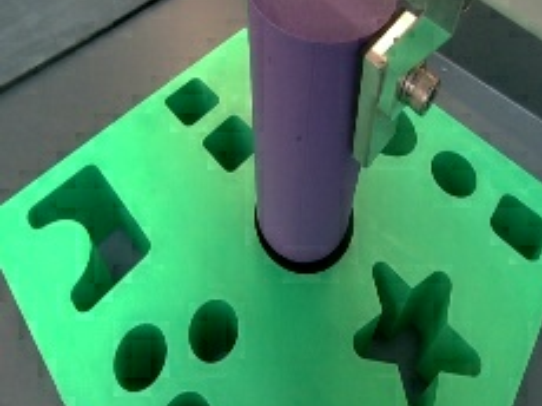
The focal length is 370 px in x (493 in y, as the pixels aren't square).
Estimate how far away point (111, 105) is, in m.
0.303
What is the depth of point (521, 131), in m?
0.304
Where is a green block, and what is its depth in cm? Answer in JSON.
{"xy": [137, 267], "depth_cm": 17.6}
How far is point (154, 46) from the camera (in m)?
0.343
